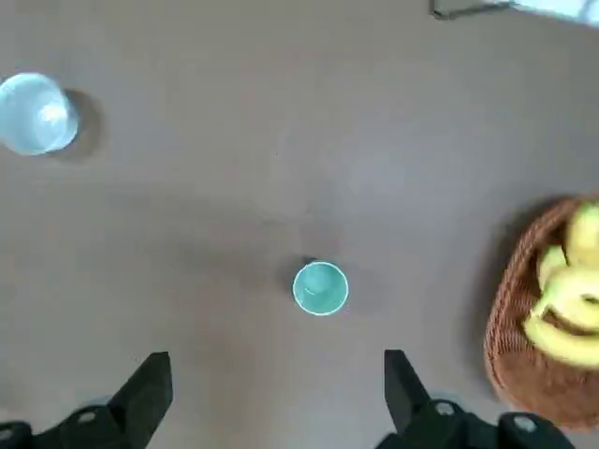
**With respect to the gripper, is the cup located on the left or on the right? Answer in a sentence.**
Compared with the jaws, the cup is off to the right.

